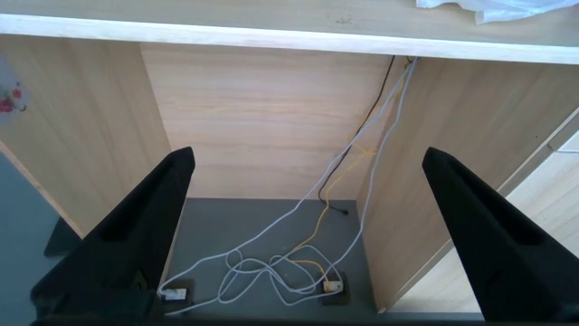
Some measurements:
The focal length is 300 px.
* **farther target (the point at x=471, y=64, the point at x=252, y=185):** The point at x=252, y=185.
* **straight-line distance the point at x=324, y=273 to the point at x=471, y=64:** 82 cm.
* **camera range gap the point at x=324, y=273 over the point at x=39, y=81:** 66 cm.
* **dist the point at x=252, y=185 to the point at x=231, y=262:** 31 cm.
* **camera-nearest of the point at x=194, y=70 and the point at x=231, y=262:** The point at x=194, y=70.
